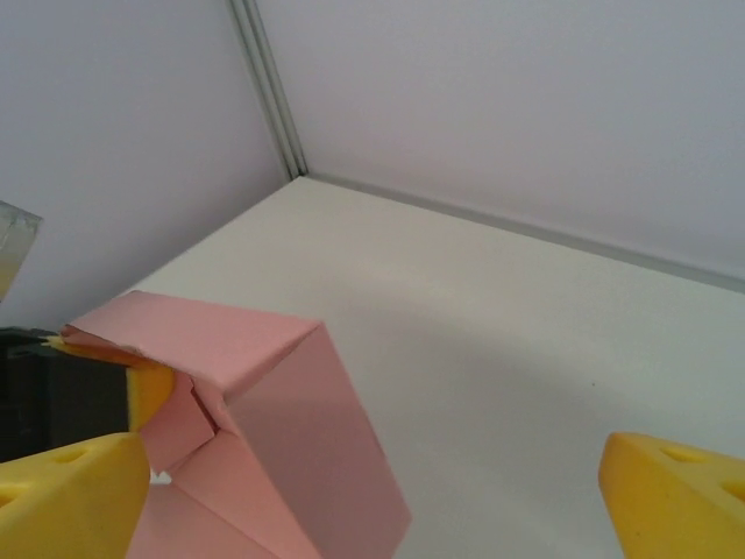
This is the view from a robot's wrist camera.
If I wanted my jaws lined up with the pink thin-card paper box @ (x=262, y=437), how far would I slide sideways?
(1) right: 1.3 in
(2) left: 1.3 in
(2) left: 1.3 in
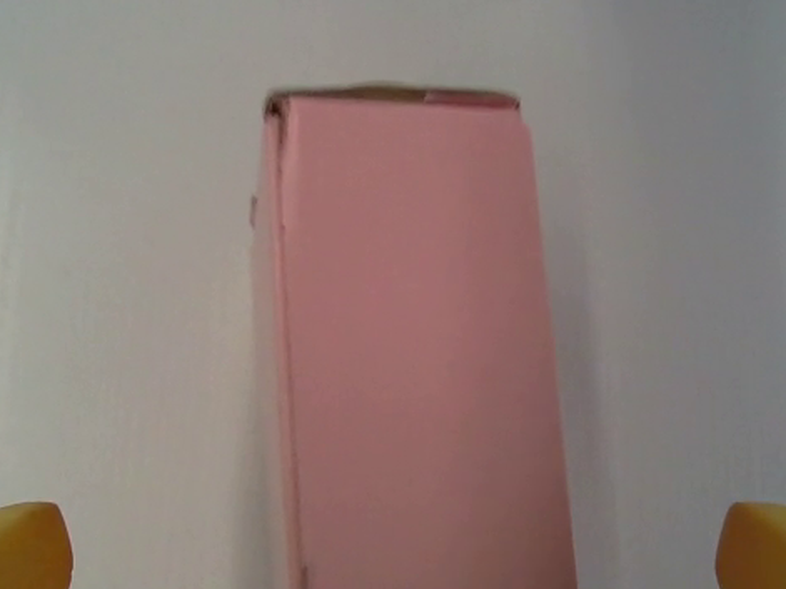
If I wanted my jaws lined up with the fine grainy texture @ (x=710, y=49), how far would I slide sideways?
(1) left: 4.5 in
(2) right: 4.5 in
(2) right: 4.5 in
